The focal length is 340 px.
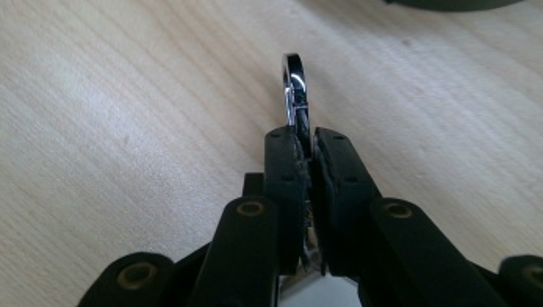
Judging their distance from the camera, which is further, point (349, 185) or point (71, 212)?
point (71, 212)

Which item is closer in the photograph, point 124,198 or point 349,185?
point 349,185

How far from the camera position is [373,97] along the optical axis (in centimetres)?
11.8

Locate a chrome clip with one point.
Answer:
(294, 85)

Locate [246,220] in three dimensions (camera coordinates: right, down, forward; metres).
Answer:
(-0.005, 0.014, 0.070)

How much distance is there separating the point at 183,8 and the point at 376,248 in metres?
0.10

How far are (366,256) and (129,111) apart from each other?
0.09 metres

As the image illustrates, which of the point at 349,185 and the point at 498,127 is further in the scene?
the point at 498,127

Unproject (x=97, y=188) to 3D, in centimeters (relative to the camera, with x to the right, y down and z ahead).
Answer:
(-6.1, 1.2, 12.0)

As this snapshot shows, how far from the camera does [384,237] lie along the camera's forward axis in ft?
0.21

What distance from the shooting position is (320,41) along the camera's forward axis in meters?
0.12

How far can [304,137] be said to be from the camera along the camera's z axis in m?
0.10

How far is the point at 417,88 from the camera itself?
11.8 cm

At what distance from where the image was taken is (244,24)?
0.12m

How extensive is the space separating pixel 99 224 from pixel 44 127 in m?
0.04

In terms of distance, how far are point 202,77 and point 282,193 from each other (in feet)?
0.20

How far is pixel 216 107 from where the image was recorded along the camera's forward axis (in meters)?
0.12

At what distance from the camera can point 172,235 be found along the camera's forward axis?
0.397ft
